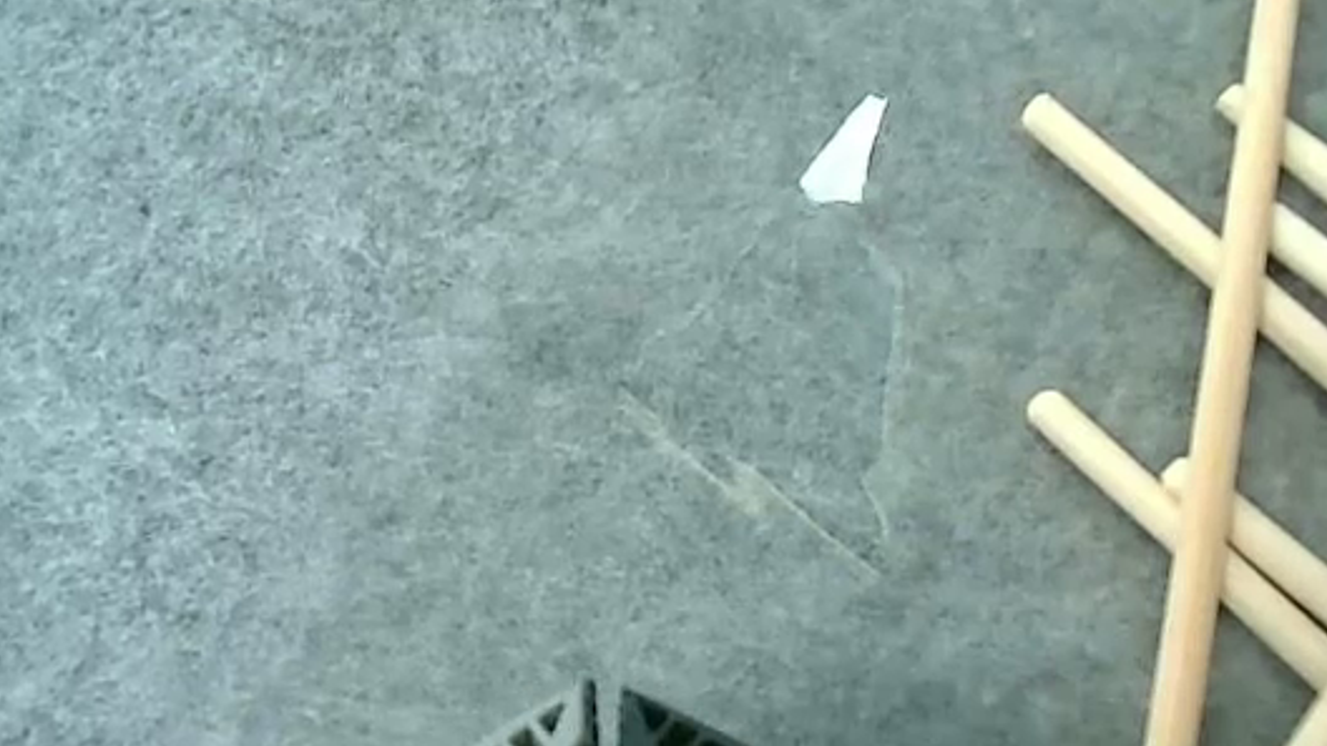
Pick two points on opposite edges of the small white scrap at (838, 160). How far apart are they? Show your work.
True size ~ 1.3 cm
Edges: (828, 201), (852, 108)
Size in the image = sqrt((852 - 828)**2 + (201 - 108)**2) = 96 px
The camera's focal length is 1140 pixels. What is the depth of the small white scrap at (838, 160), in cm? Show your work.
Distance = focal length * true size / size in the image = 1140 * 1.3 / 96 = 15.4 cm
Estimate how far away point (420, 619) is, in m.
0.149
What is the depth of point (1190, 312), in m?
0.143
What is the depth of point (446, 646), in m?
0.148
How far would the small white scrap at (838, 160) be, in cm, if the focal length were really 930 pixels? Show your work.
Distance = focal length * true size / size in the image = 930 * 1.3 / 96 = 12.6 cm
